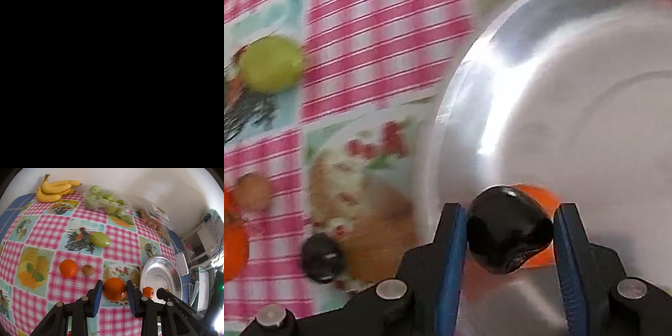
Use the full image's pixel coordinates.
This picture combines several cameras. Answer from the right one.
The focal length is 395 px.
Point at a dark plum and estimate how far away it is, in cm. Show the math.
Position in the image: (507, 228)
Edges: (479, 194), (527, 259)
Size in the image = sqrt((527 - 479)^2 + (259 - 194)^2) = 81 px
Physical size ≈ 2.6 cm
Distance from the camera = focal length * physical size / size in the image = 395 * 2.6 / 81 = 12.7 cm
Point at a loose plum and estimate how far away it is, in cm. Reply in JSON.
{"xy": [323, 257], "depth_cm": 17.8}
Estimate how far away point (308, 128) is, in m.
0.231
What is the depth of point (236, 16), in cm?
28.8
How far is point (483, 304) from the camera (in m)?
0.155
